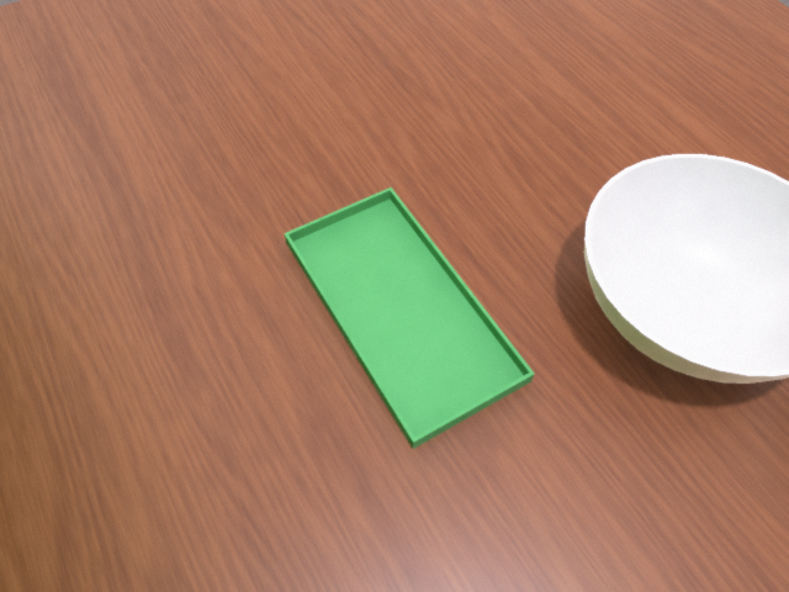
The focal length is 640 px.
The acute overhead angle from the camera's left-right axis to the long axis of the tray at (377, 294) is 60 degrees.
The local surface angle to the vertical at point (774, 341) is 45 degrees.
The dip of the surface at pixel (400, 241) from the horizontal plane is 0 degrees.
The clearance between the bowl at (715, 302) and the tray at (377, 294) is 6 cm.
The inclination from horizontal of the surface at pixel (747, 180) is 78 degrees.
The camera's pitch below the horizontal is 57 degrees.
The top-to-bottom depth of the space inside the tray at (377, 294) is 1 cm.
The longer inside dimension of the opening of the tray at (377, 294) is 18 cm.
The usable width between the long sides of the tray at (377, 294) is 9 cm.
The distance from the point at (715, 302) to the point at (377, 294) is 24 cm.
